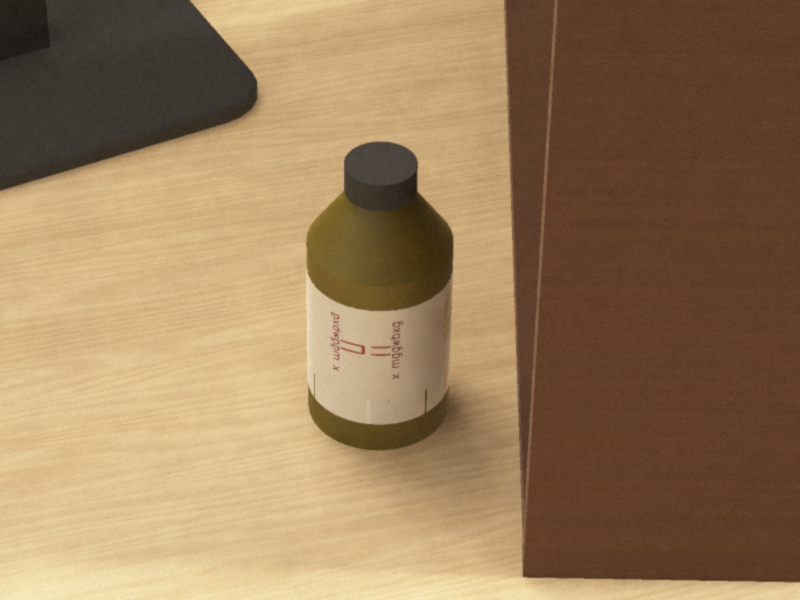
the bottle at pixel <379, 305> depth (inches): 42
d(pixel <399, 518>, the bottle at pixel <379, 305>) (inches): 4
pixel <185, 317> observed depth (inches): 47
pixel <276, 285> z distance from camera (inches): 48
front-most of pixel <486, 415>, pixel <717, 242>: pixel <717, 242>
